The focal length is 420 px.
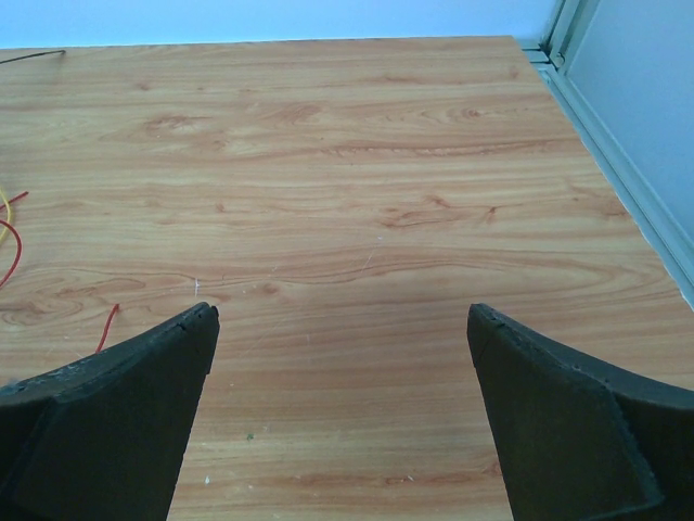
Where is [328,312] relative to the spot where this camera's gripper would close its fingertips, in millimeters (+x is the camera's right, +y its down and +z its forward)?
(-3, 13, 107)

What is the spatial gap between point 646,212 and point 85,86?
52.2cm

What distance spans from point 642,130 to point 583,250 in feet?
0.62

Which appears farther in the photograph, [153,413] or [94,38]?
[94,38]

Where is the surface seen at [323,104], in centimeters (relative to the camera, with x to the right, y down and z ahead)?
(-1.9, -14.3, 39.3)

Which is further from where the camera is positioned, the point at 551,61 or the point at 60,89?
the point at 551,61

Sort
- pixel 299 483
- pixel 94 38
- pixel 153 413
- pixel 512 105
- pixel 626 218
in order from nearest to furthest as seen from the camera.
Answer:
pixel 153 413, pixel 299 483, pixel 626 218, pixel 512 105, pixel 94 38

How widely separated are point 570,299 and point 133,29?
20.77 inches

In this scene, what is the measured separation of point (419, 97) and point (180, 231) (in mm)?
253

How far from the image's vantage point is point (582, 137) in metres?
0.40

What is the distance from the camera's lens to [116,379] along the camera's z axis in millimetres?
85

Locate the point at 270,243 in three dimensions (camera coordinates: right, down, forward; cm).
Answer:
(-5.0, -1.0, 28.9)

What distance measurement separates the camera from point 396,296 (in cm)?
26.3

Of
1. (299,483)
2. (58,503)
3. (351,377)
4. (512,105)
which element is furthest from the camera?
(512,105)

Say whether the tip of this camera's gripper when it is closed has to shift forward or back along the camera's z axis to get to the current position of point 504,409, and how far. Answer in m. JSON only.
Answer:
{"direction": "back", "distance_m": 0.033}

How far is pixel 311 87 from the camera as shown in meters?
0.41

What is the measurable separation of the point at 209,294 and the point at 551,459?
21.6 cm

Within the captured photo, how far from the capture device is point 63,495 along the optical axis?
72mm

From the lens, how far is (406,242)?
29.0cm

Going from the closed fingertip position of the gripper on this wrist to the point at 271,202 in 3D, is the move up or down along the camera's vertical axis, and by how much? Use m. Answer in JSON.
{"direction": "up", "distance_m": 0.061}

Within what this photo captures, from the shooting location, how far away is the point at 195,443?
209 mm

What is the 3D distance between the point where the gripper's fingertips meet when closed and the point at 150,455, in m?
0.07

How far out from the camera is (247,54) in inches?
17.73

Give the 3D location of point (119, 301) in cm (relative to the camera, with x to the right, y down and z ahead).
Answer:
(-13.9, 2.7, 26.0)

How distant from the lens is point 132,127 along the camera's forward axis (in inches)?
14.56

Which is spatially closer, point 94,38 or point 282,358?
point 282,358

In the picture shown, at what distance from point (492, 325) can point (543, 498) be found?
47mm
